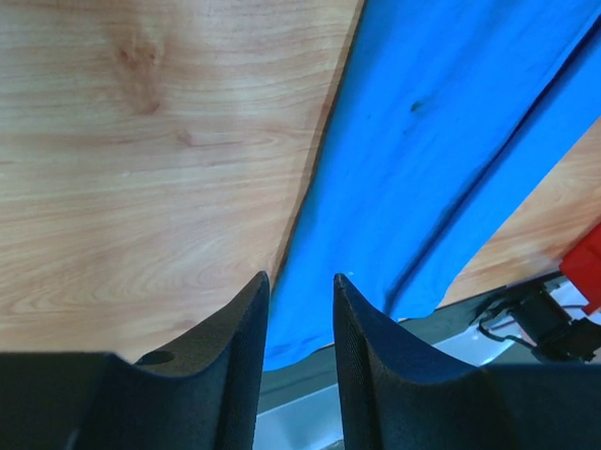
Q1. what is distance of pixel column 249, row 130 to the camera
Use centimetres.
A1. Depth: 16.3cm.

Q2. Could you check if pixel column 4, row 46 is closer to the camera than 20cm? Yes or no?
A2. yes

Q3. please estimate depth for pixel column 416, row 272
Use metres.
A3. About 0.335m from the camera.

